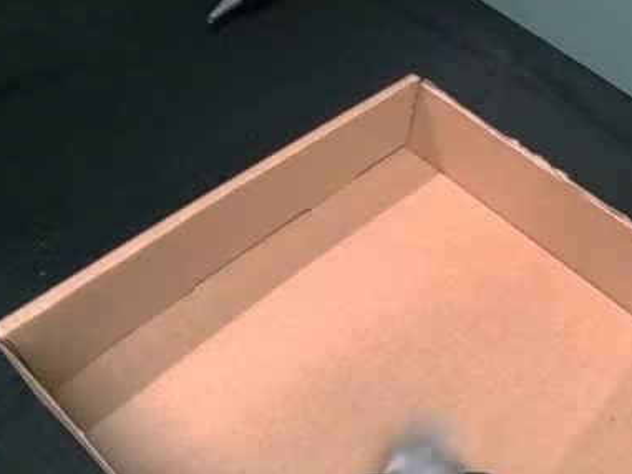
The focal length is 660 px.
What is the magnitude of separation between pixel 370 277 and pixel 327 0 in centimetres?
20.4

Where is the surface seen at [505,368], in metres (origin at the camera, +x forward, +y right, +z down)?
(0.249, 0.074, 0.052)

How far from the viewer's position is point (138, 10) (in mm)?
380

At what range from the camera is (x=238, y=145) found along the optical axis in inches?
12.59

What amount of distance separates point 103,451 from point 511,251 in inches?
7.24

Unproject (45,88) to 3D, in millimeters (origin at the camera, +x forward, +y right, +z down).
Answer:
(334, -130, -72)

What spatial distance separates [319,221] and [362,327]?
0.056 metres

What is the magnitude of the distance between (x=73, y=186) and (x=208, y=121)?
71mm

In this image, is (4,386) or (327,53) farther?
(327,53)

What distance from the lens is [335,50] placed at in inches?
14.59

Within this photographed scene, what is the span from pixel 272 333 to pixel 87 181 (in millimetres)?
113

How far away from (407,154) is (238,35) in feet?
0.405

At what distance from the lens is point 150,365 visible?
242mm

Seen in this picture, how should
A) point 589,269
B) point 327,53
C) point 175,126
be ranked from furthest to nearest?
point 327,53, point 175,126, point 589,269

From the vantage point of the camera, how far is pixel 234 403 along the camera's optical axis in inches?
9.21

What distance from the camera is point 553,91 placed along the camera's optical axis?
0.361m

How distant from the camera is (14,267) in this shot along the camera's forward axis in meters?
0.268

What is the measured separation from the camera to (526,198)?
283 mm

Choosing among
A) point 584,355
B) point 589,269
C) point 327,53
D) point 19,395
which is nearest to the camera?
point 19,395

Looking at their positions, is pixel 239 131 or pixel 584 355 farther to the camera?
pixel 239 131

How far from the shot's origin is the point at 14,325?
0.206 meters

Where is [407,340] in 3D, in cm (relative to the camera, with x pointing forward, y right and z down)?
(25.4, 3.6, 4.1)

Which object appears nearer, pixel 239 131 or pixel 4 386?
pixel 4 386
